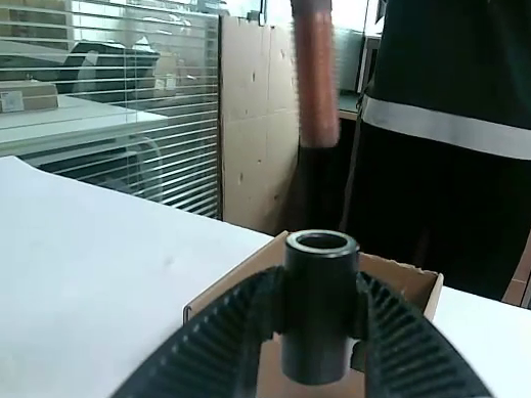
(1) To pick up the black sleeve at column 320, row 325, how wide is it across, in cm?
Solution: 2.0 cm
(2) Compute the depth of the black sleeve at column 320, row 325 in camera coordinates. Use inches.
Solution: 5.1 in
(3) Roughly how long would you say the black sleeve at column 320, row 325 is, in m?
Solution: 0.045 m
